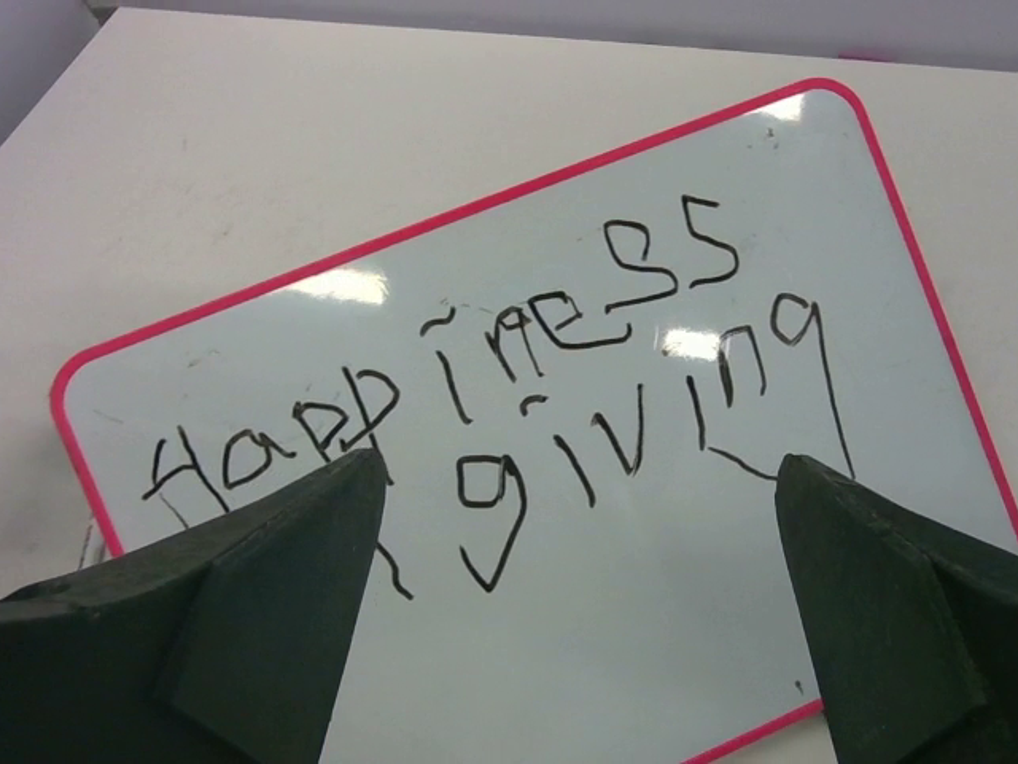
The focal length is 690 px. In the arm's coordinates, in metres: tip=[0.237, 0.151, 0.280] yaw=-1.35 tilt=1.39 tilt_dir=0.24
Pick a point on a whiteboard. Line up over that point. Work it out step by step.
Whiteboard: pixel (649, 325)
Going straight down, the gripper lands at: (627, 637)
Gap right in the image ≈ 0.018 m
Gap up in the image ≈ 0.124 m
Image right, in the arm's axes = (cos(yaw), sin(yaw)) = (cos(-1.35), sin(-1.35)) = (0.219, -0.976)
Image up, in the arm's axes = (-sin(yaw), cos(yaw)) = (0.976, 0.219)
Move = gap right · image right + gap up · image up = 0.018 · (0.219, -0.976) + 0.124 · (0.976, 0.219) = (0.125, 0.010) m
Target = tip + move = (0.237, 0.151) + (0.125, 0.010) = (0.362, 0.161) m
Distance to move = √(0.125² + 0.010²) = 0.125 m
Lined up before moving (within 0.02 m)? 0.125 ≥ 0.02, so no
